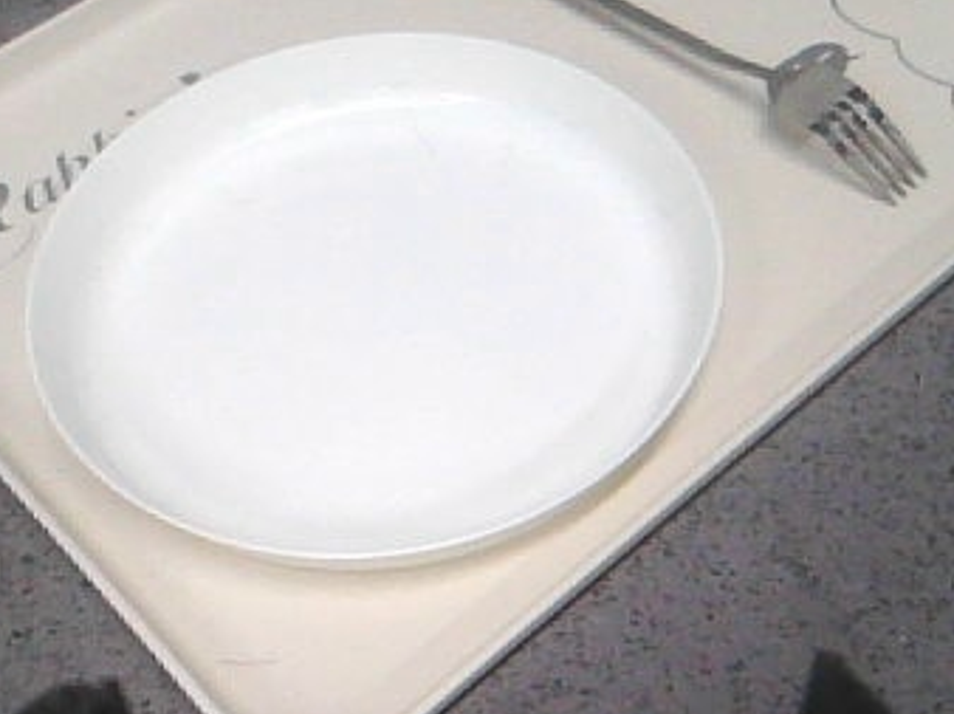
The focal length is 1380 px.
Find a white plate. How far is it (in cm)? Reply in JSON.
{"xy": [379, 292], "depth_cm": 38.1}
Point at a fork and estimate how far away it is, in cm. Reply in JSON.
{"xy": [817, 103], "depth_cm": 39.8}
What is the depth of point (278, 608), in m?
0.33
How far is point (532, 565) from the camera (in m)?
0.33
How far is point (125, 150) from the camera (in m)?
0.40
